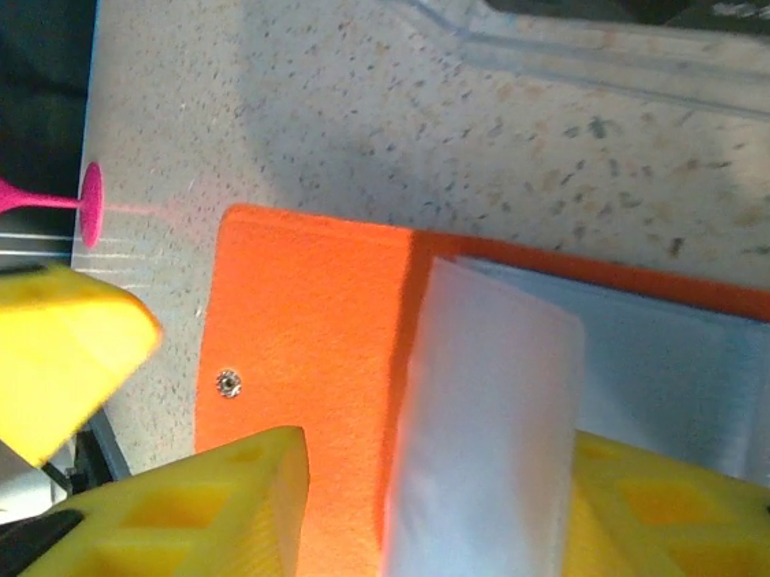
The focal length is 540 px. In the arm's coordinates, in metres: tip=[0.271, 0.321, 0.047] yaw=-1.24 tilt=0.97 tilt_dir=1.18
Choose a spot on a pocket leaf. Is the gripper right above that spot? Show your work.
Pocket leaf: pixel (484, 414)
Spot straight below the gripper: (484, 438)
Gap right in the picture ~ 0.000 m
Gap up in the picture ~ 0.004 m
Picture right, in the arm's axes = (cos(yaw), sin(yaw)) = (cos(-1.24), sin(-1.24)) = (0.325, -0.946)
Picture up, in the arm's axes = (-sin(yaw), cos(yaw)) = (0.946, 0.325)
Move = gap right * picture right + gap up * picture up = 0.000 * (0.325, -0.946) + 0.004 * (0.946, 0.325) = (0.004, 0.001) m
Goal = tip + move = (0.271, 0.321) + (0.004, 0.001) = (0.275, 0.322) m
Length of the move = sqrt(0.004**2 + 0.001**2) = 0.004 m
Lined up (within 0.02 m)? 0.004 < 0.02, so yes
